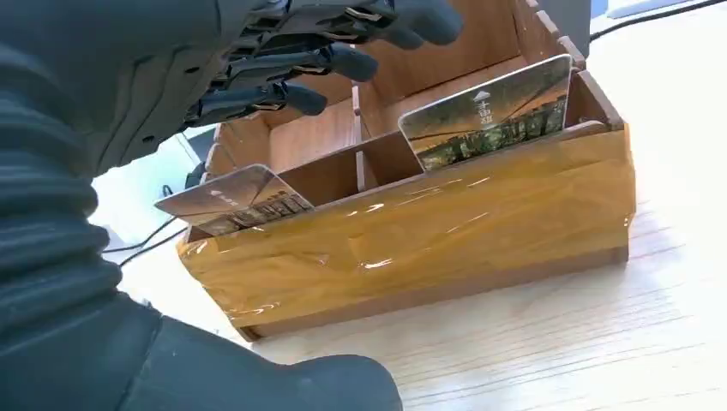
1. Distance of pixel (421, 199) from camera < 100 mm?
No
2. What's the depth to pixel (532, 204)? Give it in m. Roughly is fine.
0.14 m
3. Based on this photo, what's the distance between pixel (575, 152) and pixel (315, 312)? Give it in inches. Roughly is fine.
6 in
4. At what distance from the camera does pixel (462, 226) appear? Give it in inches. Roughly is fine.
6 in
